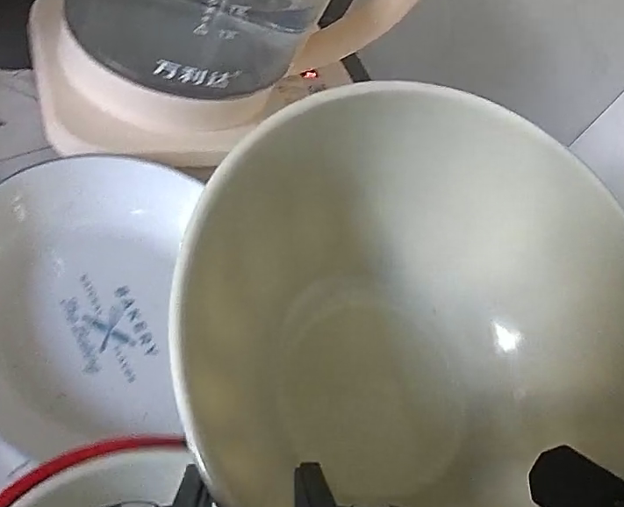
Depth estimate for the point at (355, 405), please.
19.7 centimetres.
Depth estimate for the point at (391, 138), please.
18.8 centimetres.
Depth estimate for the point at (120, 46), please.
32.9 centimetres.
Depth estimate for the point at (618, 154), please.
90.3 centimetres.
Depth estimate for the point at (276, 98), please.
43.1 centimetres.
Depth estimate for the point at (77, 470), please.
18.6 centimetres.
